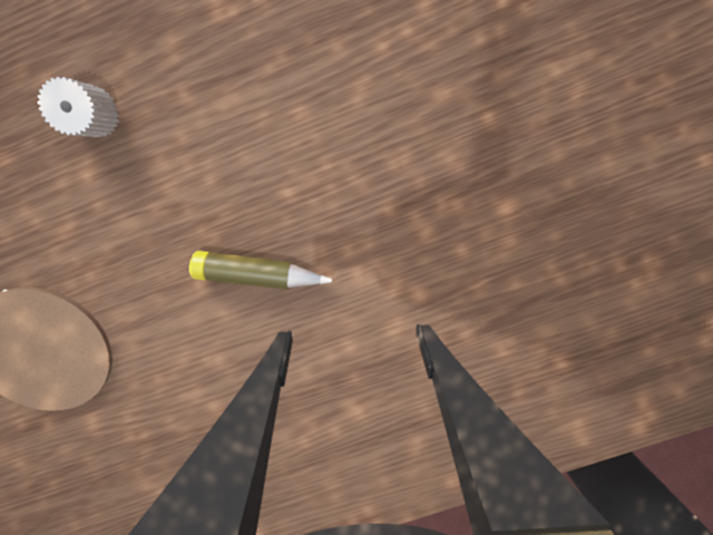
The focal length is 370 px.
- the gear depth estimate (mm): 193
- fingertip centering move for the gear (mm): left: 142, then up: 82
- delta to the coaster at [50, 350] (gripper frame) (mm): left: 207, then down: 70, then forward: 77
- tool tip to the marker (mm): 98
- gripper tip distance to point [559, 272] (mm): 172
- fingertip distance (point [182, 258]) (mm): 145
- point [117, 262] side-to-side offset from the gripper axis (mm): left: 153
